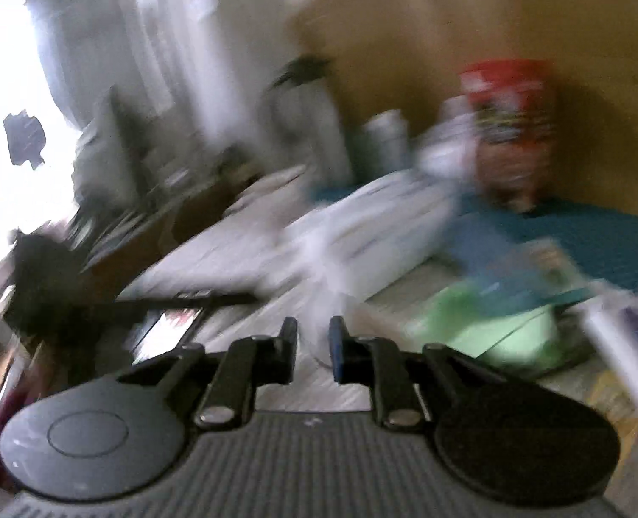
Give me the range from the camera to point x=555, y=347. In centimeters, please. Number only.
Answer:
15.5
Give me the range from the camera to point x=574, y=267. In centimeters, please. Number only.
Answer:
20.2
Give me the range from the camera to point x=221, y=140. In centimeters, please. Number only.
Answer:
90.2
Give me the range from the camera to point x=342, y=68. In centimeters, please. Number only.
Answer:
56.5
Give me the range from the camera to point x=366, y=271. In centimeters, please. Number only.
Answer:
27.2
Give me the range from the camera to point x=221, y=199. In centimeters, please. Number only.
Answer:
80.0
